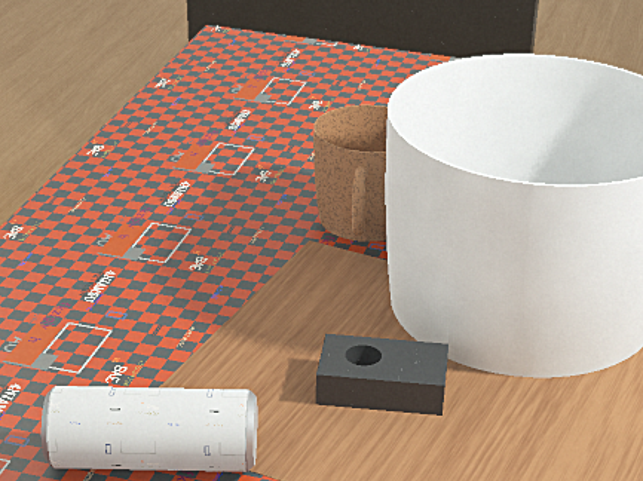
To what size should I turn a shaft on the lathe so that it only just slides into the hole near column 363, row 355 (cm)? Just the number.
2.6
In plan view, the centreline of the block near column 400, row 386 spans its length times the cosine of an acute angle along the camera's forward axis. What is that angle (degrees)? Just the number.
83
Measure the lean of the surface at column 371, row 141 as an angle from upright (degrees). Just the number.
2
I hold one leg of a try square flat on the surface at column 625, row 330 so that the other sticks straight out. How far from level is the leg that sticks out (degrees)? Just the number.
5
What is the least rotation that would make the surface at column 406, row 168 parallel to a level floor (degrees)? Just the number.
89
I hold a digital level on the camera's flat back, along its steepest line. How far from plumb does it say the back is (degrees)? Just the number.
29
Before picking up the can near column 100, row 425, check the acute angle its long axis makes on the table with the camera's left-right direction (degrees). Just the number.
1
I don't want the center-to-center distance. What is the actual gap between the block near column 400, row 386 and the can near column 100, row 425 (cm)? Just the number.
5.8
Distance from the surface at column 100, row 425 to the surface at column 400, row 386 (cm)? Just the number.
20.9
